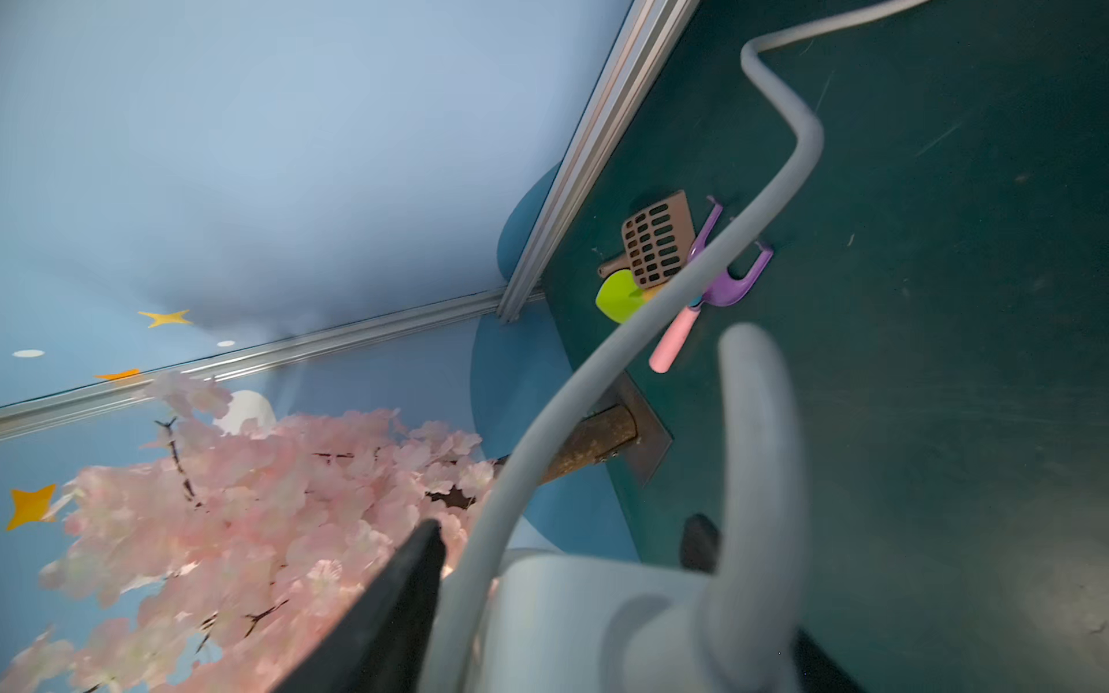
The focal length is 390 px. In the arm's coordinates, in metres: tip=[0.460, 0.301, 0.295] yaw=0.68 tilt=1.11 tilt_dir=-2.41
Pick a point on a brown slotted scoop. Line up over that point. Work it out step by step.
Brown slotted scoop: at (656, 232)
Where the gripper would land: (1043, 305)
Error right in the picture ≈ -0.276 m
Error up in the picture ≈ -0.036 m (measured in the arm's xy plane; from this camera angle, the point appears above the landing spot)
Picture right, in the arm's axes = (cos(yaw), sin(yaw)) = (cos(0.68), sin(0.68)) = (0.778, 0.629)
Picture up, in the arm's axes = (-sin(yaw), cos(yaw)) = (-0.629, 0.778)
Move = error right × picture right + error up × picture up = -0.276 × (0.778, 0.629) + (-0.036) × (-0.629, 0.778) = (-0.192, -0.202) m
Target = tip + move = (0.460, 0.301) + (-0.192, -0.202) = (0.268, 0.099) m
Distance to move = √((-0.192)² + (-0.202)²) = 0.279 m
Already lined up (within 0.02 m)? 0.279 ≥ 0.02, so no
